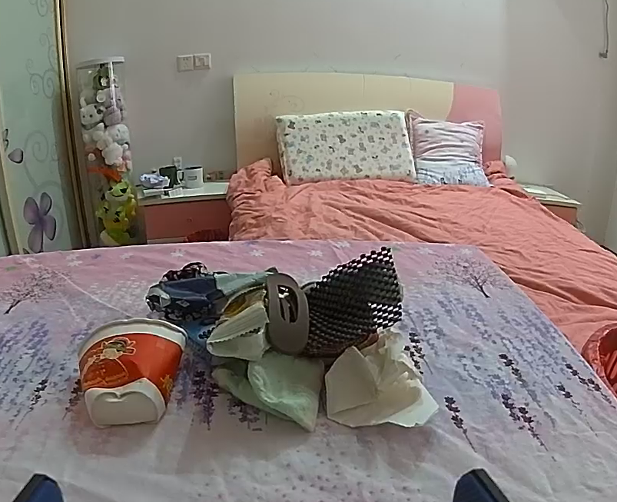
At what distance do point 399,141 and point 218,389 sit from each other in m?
2.159

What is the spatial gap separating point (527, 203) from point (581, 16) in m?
1.615

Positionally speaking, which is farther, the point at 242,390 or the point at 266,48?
the point at 266,48

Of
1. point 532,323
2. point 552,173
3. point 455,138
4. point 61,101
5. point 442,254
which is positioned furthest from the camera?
point 552,173

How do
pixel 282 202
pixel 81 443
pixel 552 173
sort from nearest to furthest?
pixel 81 443 → pixel 282 202 → pixel 552 173

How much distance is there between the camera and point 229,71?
7.668 ft

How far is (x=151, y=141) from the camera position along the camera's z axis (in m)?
2.371

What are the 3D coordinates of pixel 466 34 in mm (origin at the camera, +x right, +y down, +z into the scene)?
(920, -1295, 2454)

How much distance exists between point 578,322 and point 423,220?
2.755 feet

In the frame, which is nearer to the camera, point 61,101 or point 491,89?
point 61,101

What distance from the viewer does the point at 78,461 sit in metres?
0.269

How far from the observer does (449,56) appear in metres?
2.485

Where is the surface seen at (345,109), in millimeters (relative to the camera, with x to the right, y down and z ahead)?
(200, -744, 2397)

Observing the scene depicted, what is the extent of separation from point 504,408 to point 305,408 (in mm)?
163

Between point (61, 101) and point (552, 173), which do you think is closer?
point (61, 101)

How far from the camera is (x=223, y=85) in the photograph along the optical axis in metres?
2.355

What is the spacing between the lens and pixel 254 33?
2295 mm

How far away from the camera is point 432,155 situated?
2384 mm

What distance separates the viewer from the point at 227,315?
0.365 metres

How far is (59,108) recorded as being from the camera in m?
2.112

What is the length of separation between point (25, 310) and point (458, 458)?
472 mm

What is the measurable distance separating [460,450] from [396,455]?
0.161 ft

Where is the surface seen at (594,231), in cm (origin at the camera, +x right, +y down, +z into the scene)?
(207.3, -24.9, 300.2)
